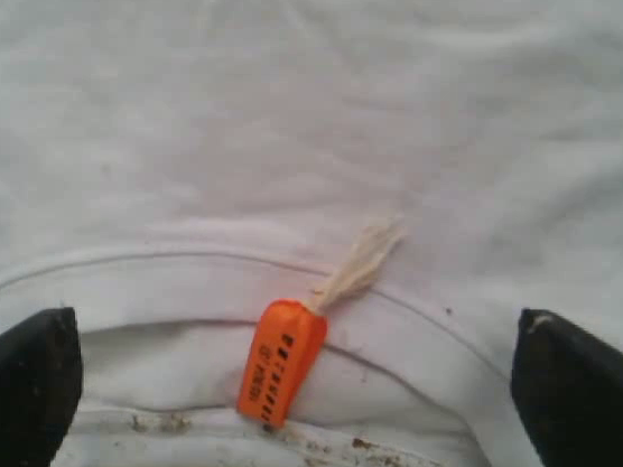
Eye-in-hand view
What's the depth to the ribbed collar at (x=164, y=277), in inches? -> I'd say 5.9 inches.
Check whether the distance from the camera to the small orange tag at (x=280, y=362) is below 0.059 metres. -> nope
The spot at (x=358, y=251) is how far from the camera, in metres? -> Roughly 0.145 metres.
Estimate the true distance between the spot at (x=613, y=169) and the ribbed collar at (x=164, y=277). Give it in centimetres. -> About 11.6 centimetres.
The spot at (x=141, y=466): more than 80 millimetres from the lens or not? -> yep
